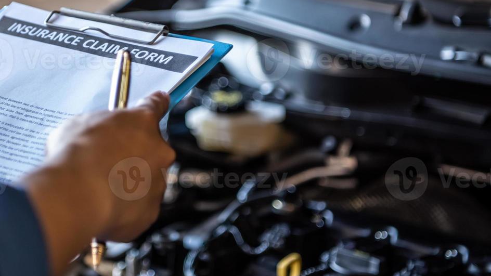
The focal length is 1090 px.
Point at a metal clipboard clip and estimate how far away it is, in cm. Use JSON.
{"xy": [111, 22], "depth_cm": 87.0}
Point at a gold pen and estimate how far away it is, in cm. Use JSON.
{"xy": [114, 105], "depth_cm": 77.7}
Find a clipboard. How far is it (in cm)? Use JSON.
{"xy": [116, 22], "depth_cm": 86.7}
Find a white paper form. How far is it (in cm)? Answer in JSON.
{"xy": [26, 89], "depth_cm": 82.2}
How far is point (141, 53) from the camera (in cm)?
82.7
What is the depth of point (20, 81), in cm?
83.0
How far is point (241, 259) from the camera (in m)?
0.999
